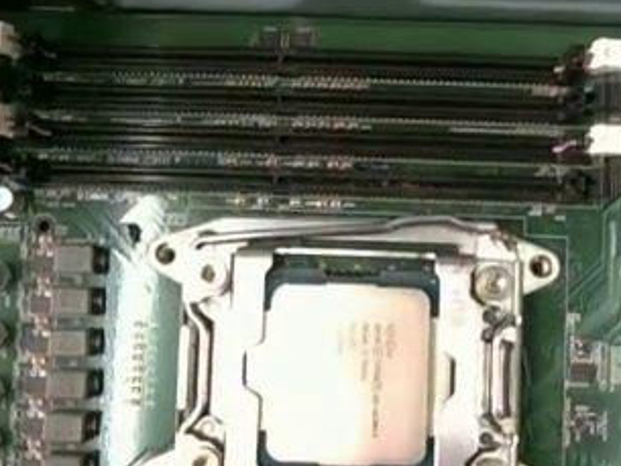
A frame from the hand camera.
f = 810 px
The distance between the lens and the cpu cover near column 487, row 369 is 19.2 cm.
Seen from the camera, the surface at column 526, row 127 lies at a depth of 20.2 cm.
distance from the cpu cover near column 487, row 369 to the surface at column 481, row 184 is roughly 4.5 cm
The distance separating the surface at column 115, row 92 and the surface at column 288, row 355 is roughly 8.0 cm.
